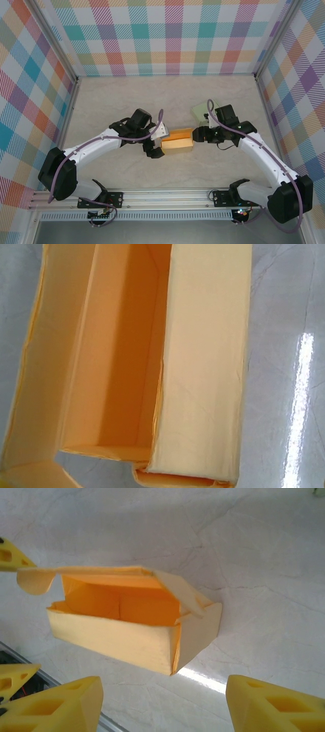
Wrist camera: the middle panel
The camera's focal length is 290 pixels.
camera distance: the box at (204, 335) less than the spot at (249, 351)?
yes
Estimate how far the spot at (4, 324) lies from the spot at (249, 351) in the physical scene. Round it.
19 cm
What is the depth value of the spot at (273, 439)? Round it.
21 cm
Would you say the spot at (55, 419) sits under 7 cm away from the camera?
no
